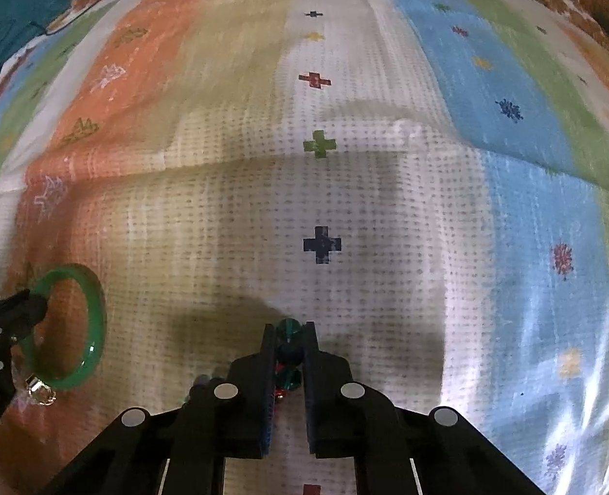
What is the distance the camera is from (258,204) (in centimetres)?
13.6

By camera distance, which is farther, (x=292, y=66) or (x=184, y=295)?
(x=292, y=66)

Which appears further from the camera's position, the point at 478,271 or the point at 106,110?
the point at 106,110

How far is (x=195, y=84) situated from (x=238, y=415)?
197 millimetres

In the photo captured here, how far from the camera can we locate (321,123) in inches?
5.89

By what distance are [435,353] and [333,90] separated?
0.150 metres

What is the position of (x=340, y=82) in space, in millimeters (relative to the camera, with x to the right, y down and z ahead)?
(23, -102, 164)

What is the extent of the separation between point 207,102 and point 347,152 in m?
0.094

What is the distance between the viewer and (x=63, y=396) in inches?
4.31

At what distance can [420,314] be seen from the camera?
0.115 metres

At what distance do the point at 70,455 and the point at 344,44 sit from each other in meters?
0.318

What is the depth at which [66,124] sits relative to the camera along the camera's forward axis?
6.98 inches

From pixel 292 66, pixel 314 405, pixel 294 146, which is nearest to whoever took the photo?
pixel 314 405

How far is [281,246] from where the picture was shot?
12.9cm

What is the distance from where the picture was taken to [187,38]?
201 mm

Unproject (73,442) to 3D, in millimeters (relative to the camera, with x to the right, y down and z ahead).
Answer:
(-125, 105, 99)

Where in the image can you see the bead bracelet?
(288, 364)

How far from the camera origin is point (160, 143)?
156mm
